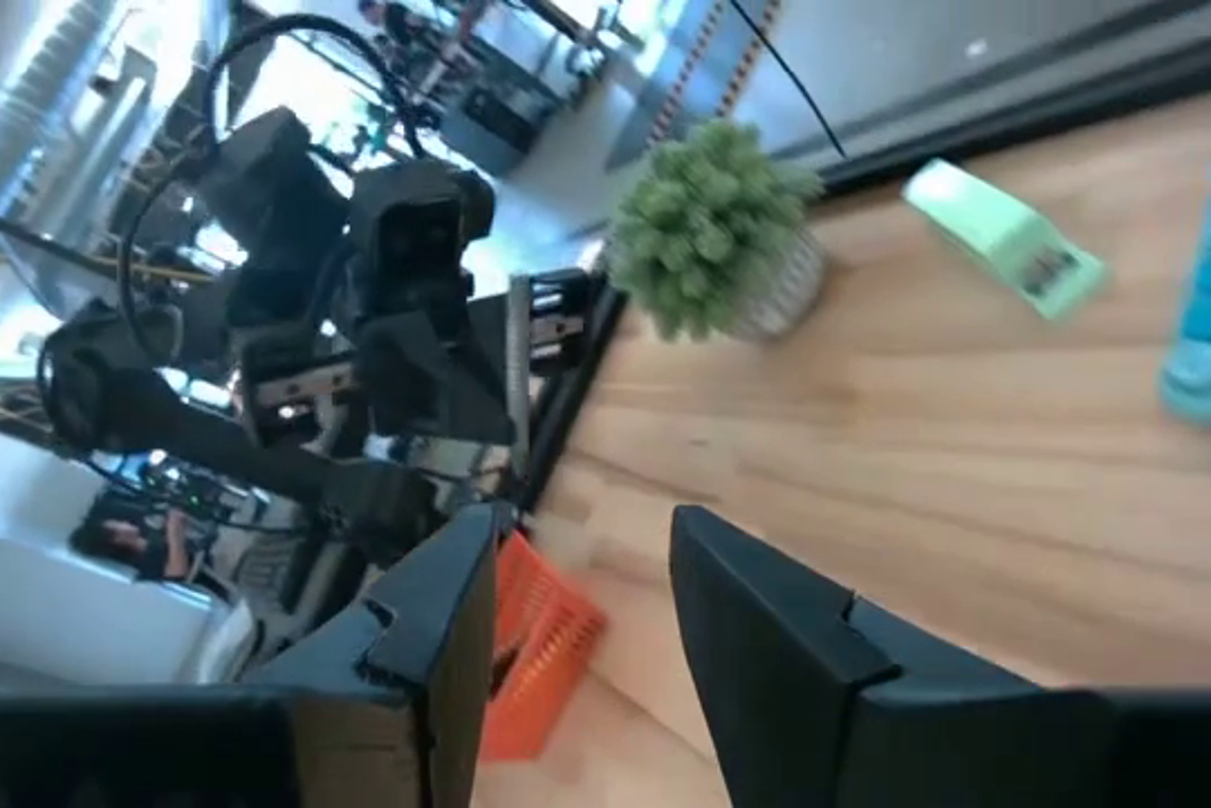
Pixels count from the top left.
I'm about to grab the potted plant. How wide is it? Reply in plain English.
5.0 inches, roughly.
